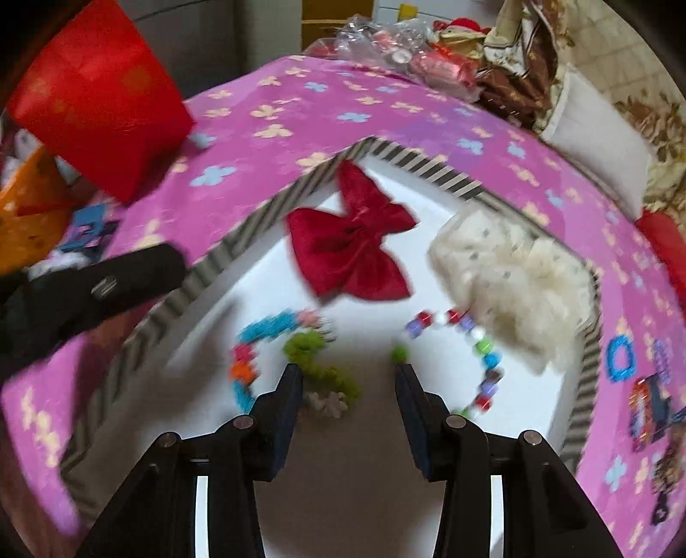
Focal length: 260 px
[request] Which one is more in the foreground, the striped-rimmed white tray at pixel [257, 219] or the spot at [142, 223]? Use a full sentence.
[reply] Of the striped-rimmed white tray at pixel [257, 219] and the spot at [142, 223], the shallower in depth is the striped-rimmed white tray at pixel [257, 219].
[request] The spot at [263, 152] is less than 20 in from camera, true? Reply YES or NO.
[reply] YES
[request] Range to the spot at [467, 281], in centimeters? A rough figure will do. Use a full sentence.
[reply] The spot at [467, 281] lies at roughly 14 cm from the camera.
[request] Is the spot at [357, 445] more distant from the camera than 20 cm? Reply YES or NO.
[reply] NO
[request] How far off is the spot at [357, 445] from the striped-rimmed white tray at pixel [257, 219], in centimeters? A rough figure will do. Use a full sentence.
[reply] The distance separating the striped-rimmed white tray at pixel [257, 219] and the spot at [357, 445] is roughly 13 cm.
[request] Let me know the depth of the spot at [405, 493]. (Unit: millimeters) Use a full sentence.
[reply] In camera coordinates, the spot at [405, 493] has a depth of 105 mm.
